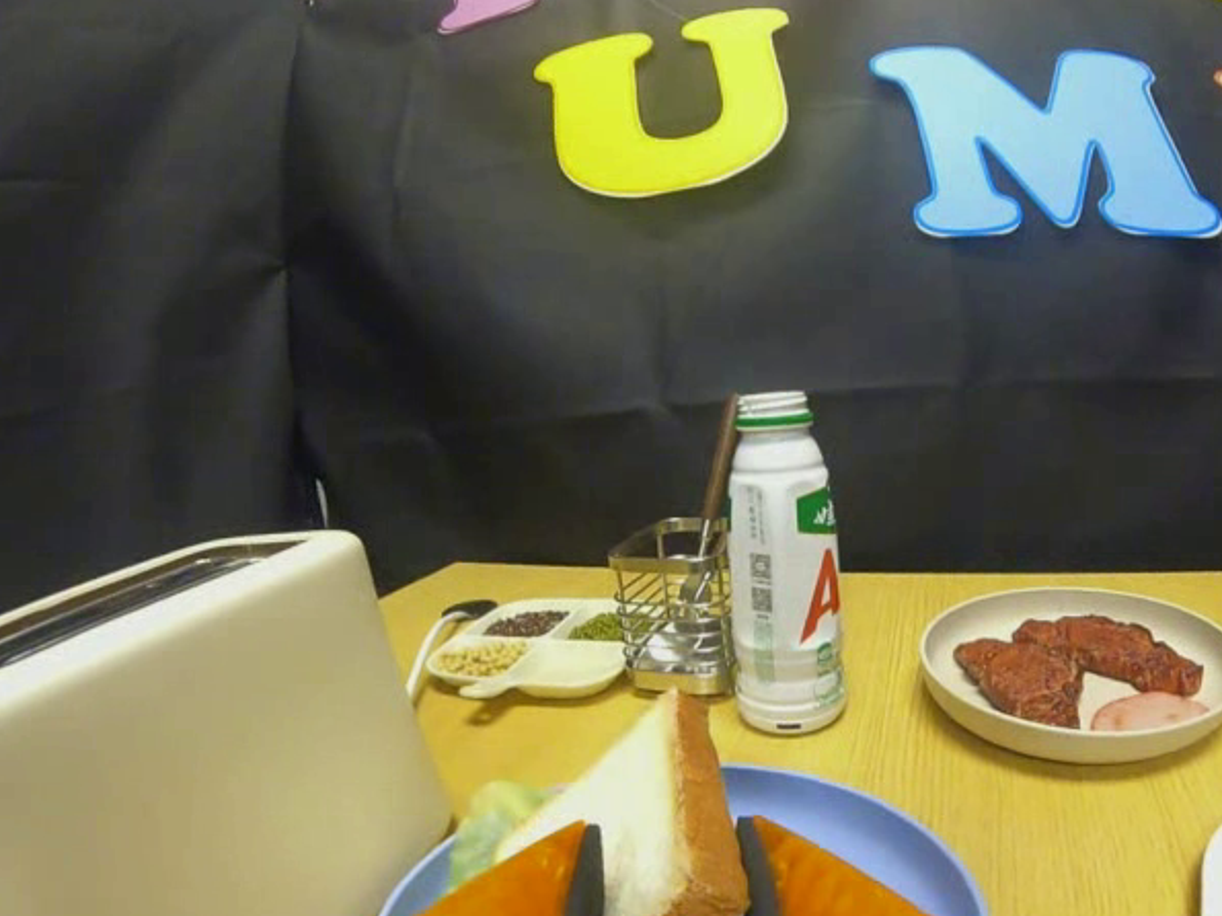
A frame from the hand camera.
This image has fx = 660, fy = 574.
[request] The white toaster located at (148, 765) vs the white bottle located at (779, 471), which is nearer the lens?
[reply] Closer: the white toaster
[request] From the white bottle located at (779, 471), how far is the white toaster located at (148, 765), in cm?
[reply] About 30.1 cm apart.
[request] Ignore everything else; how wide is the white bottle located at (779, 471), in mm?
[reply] Close to 55 mm.
